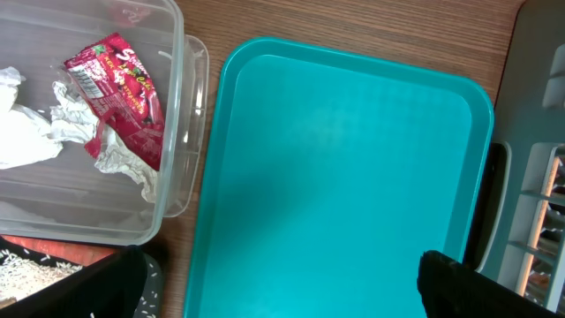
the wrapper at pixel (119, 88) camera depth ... 10.9 in
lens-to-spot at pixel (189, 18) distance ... 11.8 in
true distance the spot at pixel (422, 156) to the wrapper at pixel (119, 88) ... 13.0 in
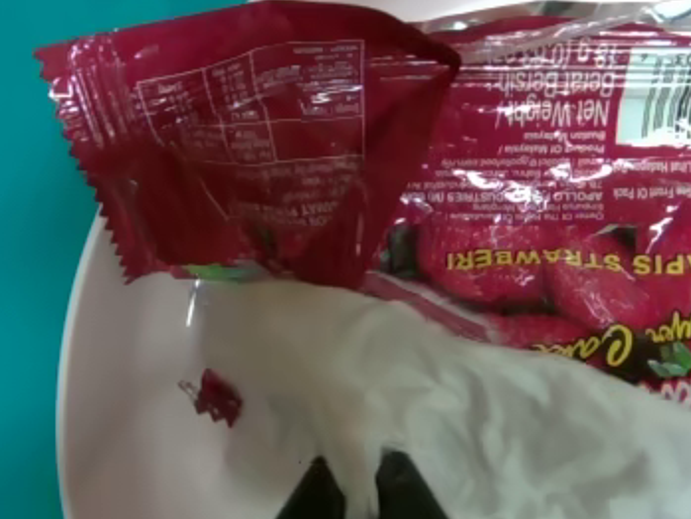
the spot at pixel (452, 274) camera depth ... 4.4 in
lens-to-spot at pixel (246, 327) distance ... 4.4 in
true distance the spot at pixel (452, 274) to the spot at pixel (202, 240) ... 1.7 in
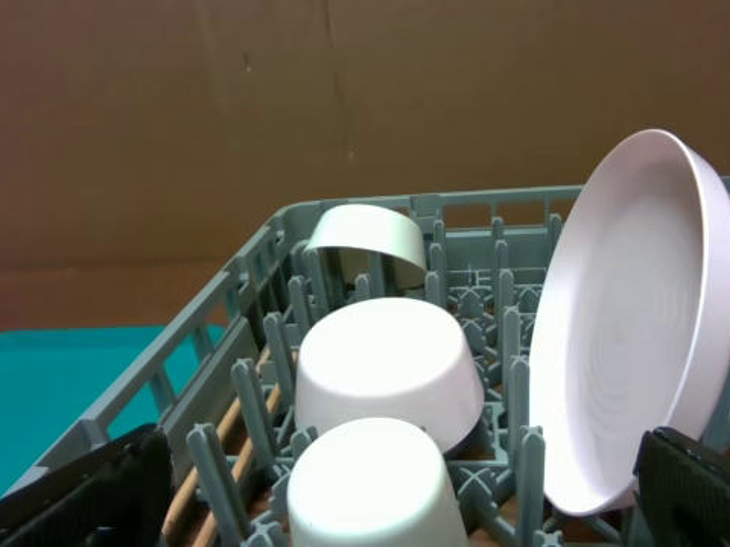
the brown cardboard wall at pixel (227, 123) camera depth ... 23.9 in
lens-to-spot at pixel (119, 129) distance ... 25.1 in
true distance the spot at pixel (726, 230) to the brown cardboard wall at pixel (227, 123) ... 22.0 in
